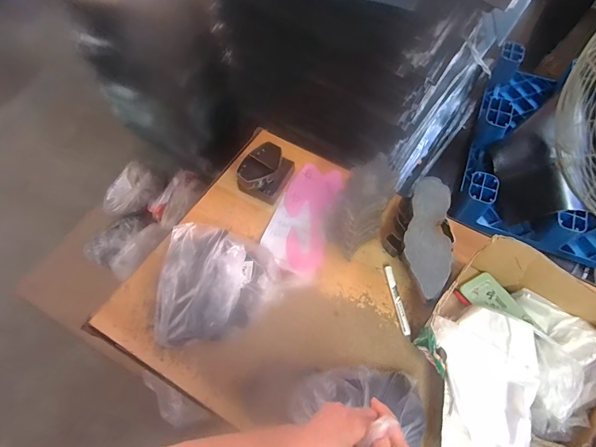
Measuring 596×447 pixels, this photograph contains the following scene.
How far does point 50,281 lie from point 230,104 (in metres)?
1.158

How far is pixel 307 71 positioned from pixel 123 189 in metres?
0.969

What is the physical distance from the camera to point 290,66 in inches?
47.24

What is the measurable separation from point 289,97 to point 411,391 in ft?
3.365

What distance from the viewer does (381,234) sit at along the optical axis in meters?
0.802

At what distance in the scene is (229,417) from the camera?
634 millimetres

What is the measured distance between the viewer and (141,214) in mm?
1663

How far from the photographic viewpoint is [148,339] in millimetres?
703

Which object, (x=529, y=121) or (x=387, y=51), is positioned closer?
(x=387, y=51)

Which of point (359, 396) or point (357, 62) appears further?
point (357, 62)

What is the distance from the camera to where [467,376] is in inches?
23.36

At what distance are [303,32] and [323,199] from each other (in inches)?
23.35

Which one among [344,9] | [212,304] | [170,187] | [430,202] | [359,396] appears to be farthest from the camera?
[170,187]

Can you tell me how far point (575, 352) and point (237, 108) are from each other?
47.06 inches

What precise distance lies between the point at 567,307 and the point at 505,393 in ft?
0.683

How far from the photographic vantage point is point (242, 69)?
1.213m

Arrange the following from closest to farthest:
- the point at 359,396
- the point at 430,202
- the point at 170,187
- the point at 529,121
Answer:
the point at 359,396, the point at 430,202, the point at 529,121, the point at 170,187

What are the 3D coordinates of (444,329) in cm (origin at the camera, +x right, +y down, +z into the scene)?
(27.2, 19.7, 63.7)

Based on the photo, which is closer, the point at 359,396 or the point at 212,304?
the point at 359,396

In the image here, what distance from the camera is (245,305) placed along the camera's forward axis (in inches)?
26.78

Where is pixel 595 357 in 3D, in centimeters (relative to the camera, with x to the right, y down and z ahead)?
(52.8, 23.8, 59.1)

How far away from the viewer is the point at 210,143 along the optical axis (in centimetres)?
144.2

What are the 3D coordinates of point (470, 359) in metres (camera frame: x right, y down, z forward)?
(0.313, 0.246, 0.615)
